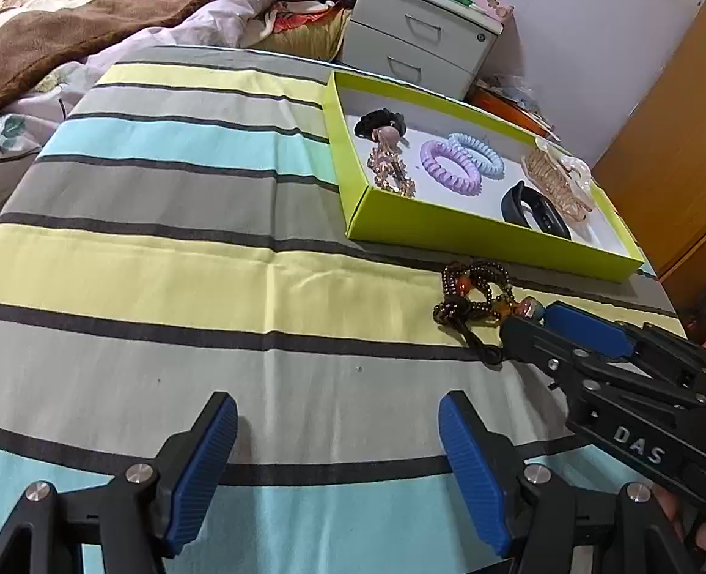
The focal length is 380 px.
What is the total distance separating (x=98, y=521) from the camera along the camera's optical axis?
58mm

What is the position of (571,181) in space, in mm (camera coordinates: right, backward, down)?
(194, -284, -94)

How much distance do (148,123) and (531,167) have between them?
327 millimetres

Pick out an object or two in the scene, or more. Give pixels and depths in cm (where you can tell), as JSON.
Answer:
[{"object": "brown blanket", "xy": [36, 19]}, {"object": "tray", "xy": [463, 240], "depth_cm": 20.6}, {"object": "striped cloth", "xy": [195, 270], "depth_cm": 15.3}]

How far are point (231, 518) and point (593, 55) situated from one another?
164.9 centimetres

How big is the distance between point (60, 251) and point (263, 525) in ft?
0.471

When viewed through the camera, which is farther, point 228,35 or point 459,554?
point 228,35

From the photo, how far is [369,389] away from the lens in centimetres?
14.8

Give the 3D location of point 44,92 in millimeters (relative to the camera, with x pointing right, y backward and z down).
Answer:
(-354, -281, -233)

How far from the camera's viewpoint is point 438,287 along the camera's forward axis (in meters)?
0.196

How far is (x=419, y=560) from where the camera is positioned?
4.35 inches

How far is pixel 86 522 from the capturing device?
0.184ft

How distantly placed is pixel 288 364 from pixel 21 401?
10.9cm

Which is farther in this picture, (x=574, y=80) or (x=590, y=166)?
(x=590, y=166)

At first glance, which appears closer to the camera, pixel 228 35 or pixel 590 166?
pixel 228 35

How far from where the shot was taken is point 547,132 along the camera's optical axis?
1.123 meters

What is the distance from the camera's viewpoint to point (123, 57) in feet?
0.836

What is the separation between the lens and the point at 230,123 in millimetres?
225
